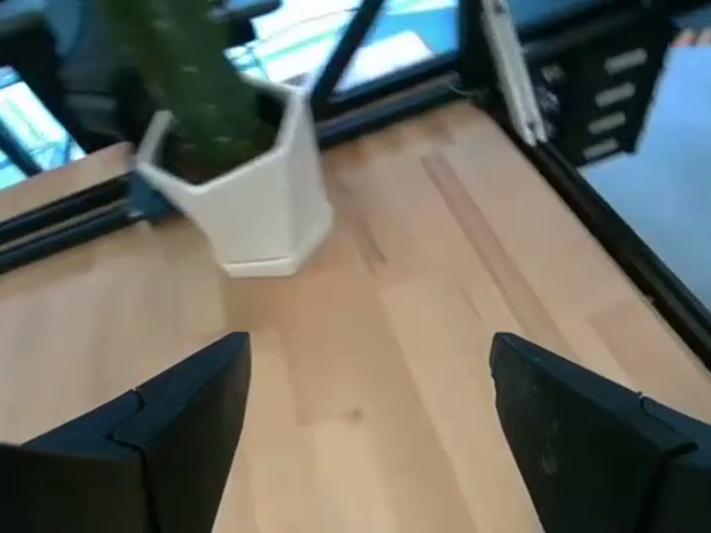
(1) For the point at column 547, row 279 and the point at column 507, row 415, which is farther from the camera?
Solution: point at column 547, row 279
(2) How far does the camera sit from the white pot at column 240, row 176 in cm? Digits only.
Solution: 36.0
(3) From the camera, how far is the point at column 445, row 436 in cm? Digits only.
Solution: 34.4
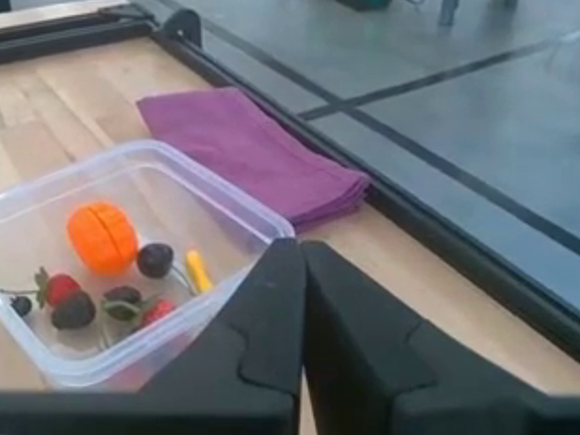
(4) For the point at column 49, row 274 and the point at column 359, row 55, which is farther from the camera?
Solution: point at column 359, row 55
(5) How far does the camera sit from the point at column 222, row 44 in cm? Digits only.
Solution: 299.7
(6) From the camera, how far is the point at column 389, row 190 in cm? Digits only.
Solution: 51.1
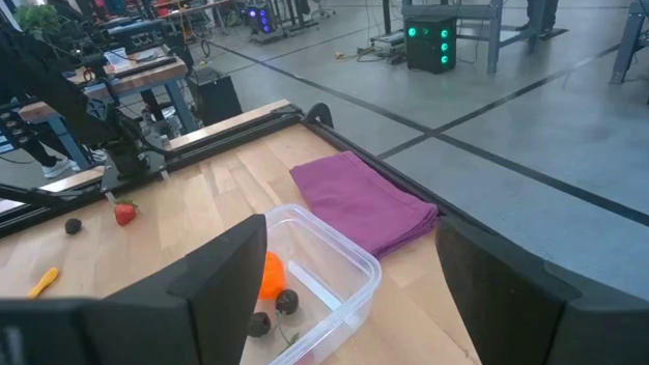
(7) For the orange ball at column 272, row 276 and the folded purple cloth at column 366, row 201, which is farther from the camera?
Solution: folded purple cloth
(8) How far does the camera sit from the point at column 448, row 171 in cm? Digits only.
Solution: 196.3
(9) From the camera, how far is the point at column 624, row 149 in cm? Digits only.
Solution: 183.6
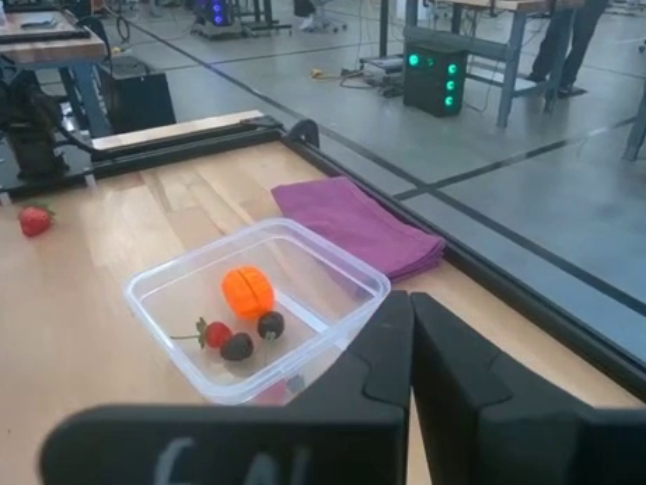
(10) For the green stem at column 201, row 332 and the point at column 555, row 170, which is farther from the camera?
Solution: point at column 555, row 170
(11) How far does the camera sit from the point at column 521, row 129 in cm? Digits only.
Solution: 320.9
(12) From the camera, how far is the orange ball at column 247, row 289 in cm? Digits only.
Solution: 41.8
